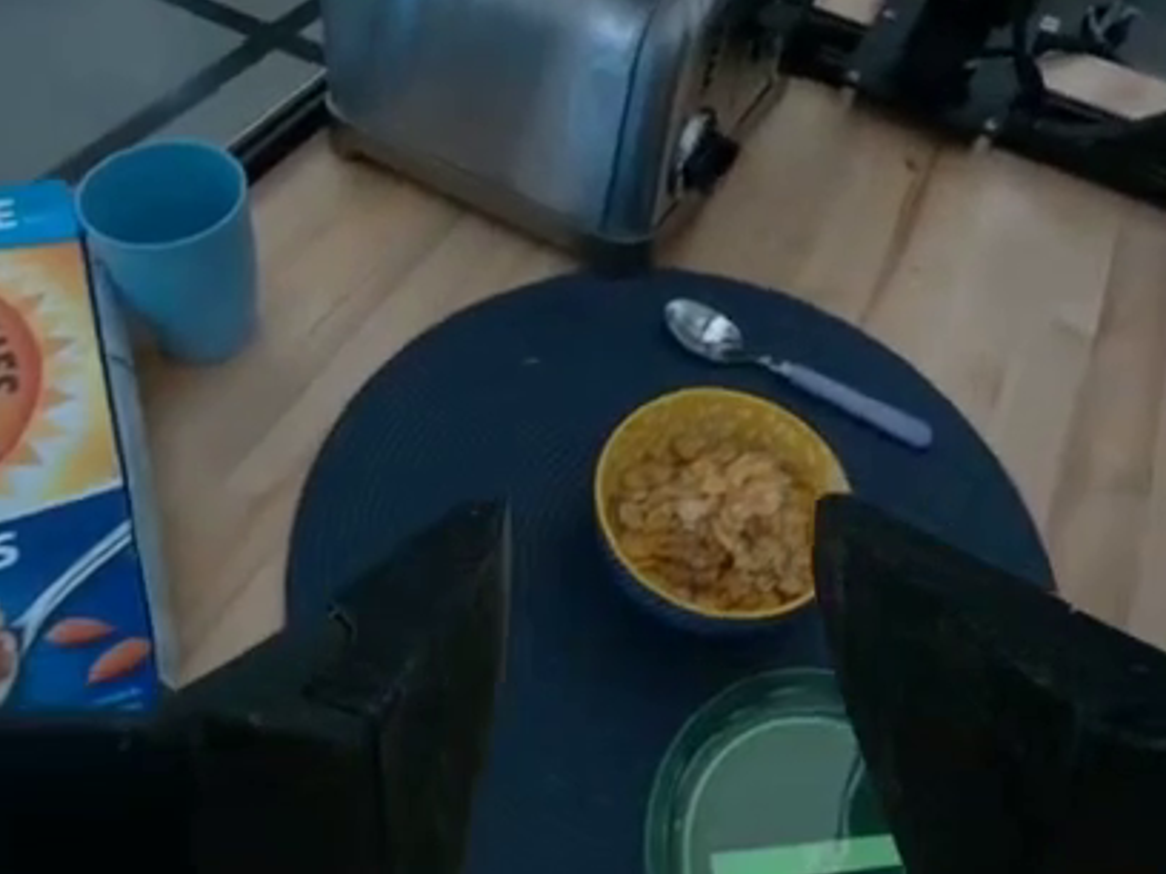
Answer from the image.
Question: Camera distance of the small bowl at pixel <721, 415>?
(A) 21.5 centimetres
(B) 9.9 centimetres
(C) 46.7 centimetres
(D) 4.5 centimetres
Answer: (C) 46.7 centimetres

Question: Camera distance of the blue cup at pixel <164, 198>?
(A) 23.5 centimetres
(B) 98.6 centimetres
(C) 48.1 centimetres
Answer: (C) 48.1 centimetres

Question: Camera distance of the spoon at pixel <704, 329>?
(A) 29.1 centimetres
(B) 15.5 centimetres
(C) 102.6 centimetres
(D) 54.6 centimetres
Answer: (D) 54.6 centimetres

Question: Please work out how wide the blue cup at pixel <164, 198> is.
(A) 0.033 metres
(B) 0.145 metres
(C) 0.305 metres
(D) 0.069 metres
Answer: (D) 0.069 metres

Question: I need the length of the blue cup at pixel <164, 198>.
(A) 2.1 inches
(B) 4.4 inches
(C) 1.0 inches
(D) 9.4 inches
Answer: (B) 4.4 inches

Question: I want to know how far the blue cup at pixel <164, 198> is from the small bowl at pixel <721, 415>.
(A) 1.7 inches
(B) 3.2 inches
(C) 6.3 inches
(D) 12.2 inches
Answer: (D) 12.2 inches

